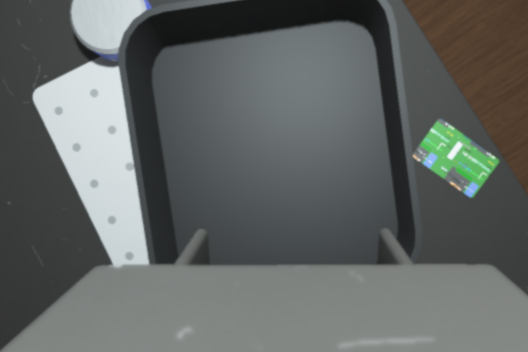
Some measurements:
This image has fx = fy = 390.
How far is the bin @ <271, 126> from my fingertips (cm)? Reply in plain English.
It measures 31.7 centimetres.

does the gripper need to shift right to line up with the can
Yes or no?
no

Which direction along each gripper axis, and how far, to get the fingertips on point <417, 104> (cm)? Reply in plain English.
Go 14.5 centimetres to the right, 5.1 centimetres up and 32.0 centimetres forward.

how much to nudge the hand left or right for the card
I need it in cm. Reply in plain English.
Just about 18.9 centimetres to the right.

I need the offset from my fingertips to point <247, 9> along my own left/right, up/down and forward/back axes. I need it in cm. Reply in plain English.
4.8 centimetres to the left, 14.7 centimetres up and 29.3 centimetres forward to get there.

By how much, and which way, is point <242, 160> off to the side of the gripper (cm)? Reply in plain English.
About 6.0 centimetres to the left, I think.

